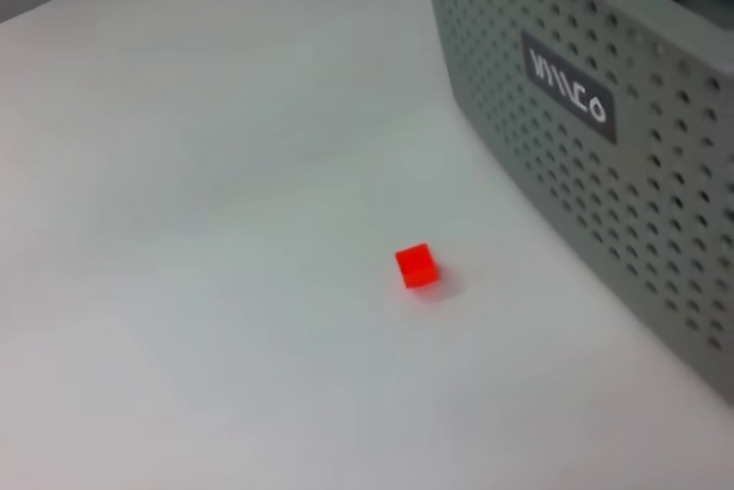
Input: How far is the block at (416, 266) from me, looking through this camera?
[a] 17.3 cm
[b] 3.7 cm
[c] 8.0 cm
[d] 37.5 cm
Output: [d]
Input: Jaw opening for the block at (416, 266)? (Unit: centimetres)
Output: 1.7 cm
